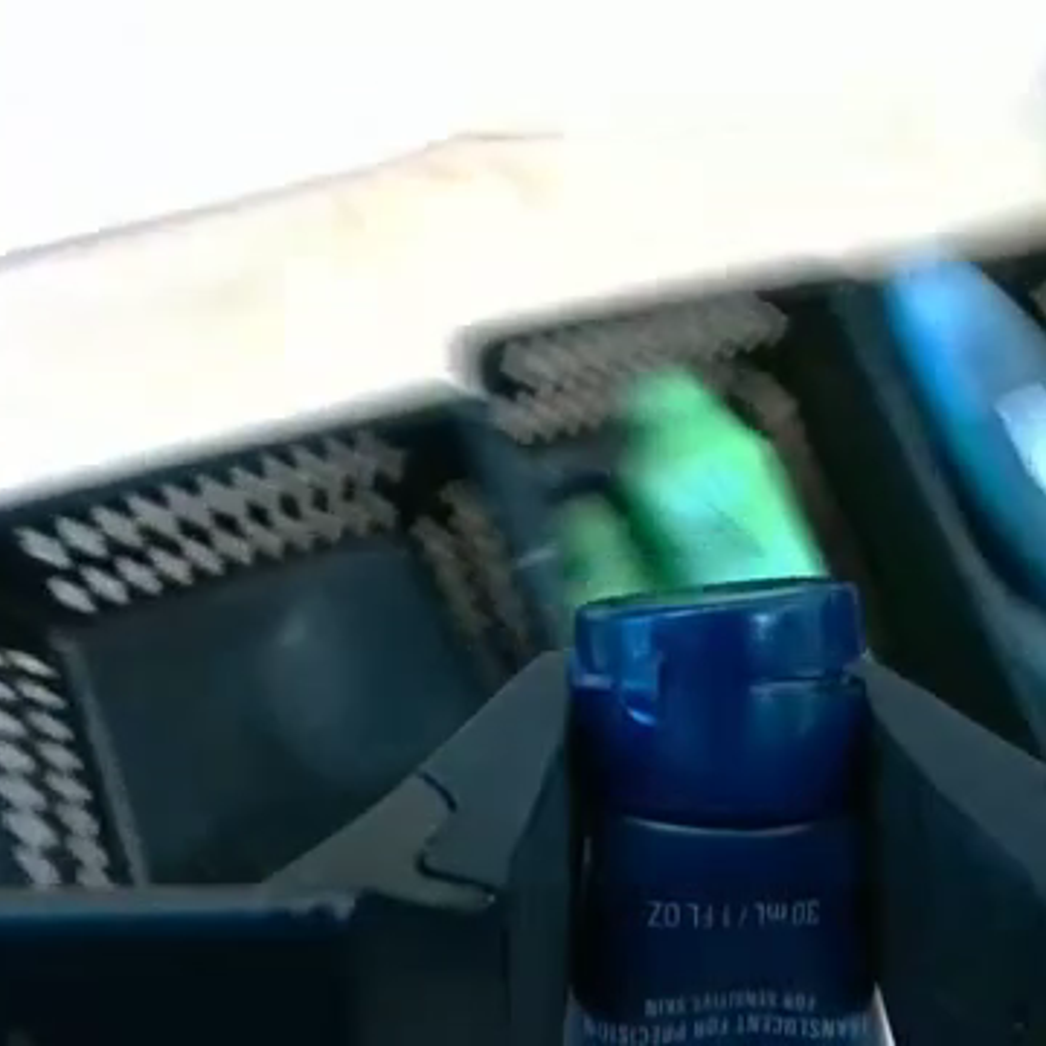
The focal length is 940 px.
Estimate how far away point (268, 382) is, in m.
0.304
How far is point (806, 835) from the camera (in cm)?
8.3
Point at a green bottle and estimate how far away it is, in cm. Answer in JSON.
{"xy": [722, 533], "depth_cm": 24.2}
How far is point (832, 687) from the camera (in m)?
0.087
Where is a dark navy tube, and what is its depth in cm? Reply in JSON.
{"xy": [716, 687], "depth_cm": 8.4}
